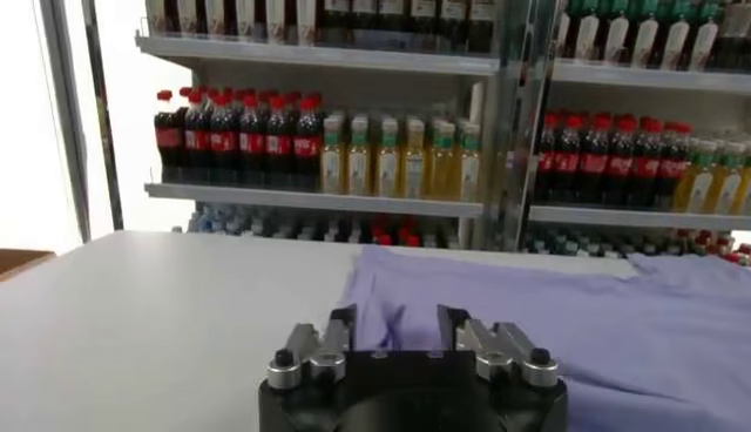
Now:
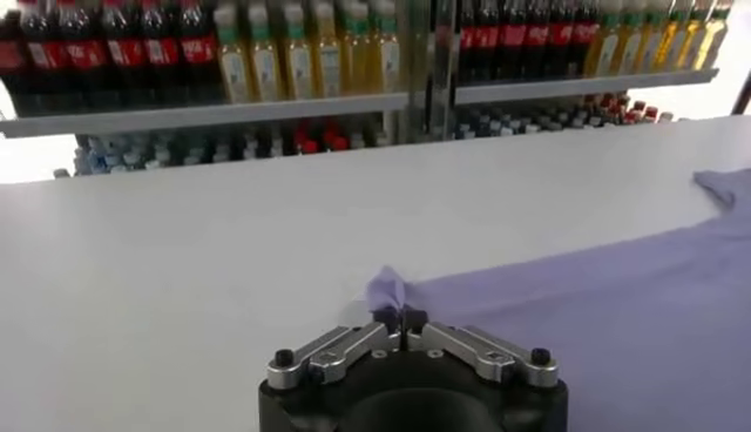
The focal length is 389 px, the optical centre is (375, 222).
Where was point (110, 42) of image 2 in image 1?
[242, 134]
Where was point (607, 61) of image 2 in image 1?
[700, 198]
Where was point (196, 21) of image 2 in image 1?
[309, 125]
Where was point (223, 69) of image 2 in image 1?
[322, 164]
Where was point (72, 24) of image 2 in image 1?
[219, 119]
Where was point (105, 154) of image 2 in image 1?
[213, 219]
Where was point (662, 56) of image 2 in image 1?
out of view
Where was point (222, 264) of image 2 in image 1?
[277, 317]
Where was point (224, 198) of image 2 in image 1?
[294, 266]
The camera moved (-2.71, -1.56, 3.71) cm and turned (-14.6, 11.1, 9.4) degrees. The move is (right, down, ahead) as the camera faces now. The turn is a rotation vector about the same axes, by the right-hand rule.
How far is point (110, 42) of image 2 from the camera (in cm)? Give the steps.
Match in image 1: (242, 134)
Lens distortion: small
Corrected for the turn = (242, 134) rotated by (14.6, -11.1, -9.4) degrees = (107, 41)
Parallax in x = 107 - 110 = -3 px, too small to triangulate
Depth by eye ~ 78.9 cm
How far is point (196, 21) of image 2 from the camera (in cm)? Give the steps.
Match in image 1: (309, 125)
Lens distortion: small
Corrected for the turn = (309, 125) rotated by (14.6, -11.1, -9.4) degrees = (189, 22)
Parallax in x = 189 - 196 = -7 px, too small to triangulate
Depth by eye ~ 81.1 cm
